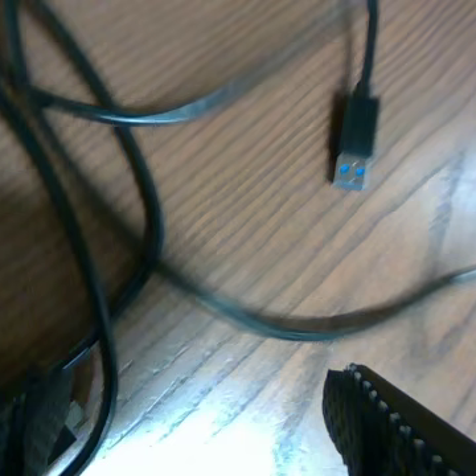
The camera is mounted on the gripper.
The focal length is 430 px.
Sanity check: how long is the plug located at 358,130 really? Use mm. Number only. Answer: 40
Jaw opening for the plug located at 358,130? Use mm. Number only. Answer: 14
